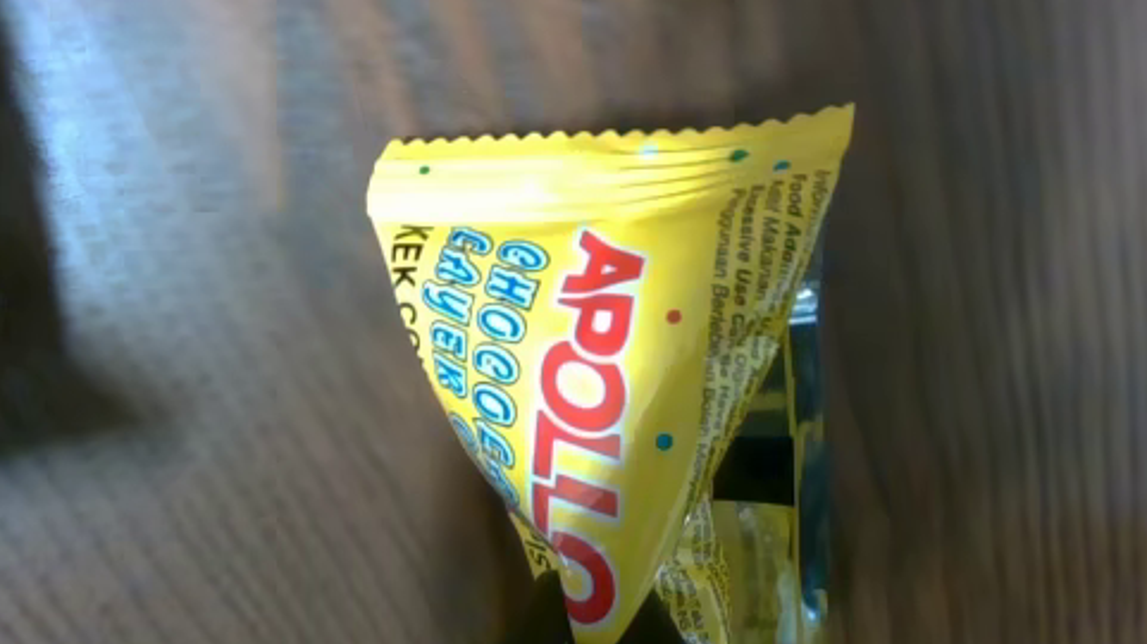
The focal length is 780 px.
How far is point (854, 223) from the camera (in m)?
0.119
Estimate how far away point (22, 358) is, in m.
0.094
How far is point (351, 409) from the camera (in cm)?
10.7
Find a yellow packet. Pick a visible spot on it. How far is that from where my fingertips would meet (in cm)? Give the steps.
Where the fingertips would meet: at (581, 611), depth: about 9.5 cm
Yellow packet: at (594, 251), depth: about 8.7 cm
Ahead = object depth - fingertip depth = 8.7 - 9.5 = -0.8 cm
Right of the fingertips: about 0.2 cm
Down from the fingertips: about -4.3 cm
Straight-line distance = sqrt(ahead^2 + right^2 + down^2) = sqrt((-0.8)^2 + 0.2^2 + (-4.3)^2) = 4.4 cm
